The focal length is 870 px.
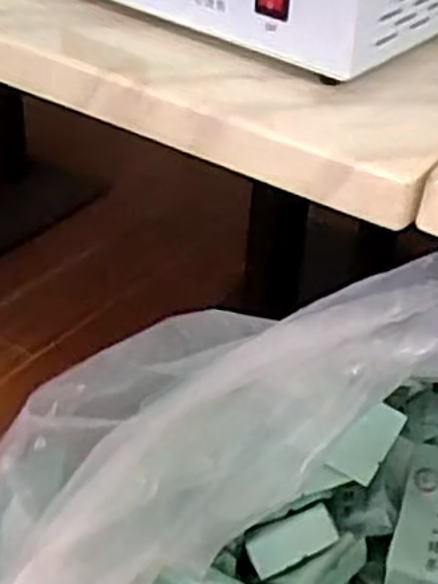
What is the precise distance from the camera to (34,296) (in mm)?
1484

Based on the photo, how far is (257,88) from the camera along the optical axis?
0.552 meters

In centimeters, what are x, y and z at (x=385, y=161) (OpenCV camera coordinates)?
(9.4, -7.4, 48.2)

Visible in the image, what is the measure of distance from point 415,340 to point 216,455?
12.9 cm

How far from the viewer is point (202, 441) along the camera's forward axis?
0.408 meters

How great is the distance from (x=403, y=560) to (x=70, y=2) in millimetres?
459

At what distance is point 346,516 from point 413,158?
0.243 m

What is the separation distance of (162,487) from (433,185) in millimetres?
210

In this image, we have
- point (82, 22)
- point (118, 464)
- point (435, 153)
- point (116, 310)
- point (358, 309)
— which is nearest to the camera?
point (118, 464)

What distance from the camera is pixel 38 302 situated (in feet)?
4.857

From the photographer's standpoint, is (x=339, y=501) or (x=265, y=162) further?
(x=339, y=501)

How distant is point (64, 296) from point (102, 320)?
11.8 centimetres

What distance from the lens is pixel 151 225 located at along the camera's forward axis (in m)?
1.544

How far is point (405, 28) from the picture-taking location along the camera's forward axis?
57.6 cm

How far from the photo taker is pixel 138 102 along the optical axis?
53.9cm

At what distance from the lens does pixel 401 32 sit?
572mm

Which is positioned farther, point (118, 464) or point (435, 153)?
point (435, 153)

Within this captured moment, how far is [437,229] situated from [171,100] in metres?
0.179

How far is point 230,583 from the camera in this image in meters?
0.499

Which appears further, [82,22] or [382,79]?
[82,22]

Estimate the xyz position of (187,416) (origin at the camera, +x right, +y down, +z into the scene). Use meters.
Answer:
(-0.014, 0.057, 0.404)

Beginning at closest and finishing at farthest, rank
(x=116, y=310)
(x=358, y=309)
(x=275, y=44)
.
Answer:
(x=358, y=309) < (x=275, y=44) < (x=116, y=310)

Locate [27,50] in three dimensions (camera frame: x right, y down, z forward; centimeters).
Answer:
(-12.4, -15.7, 57.8)
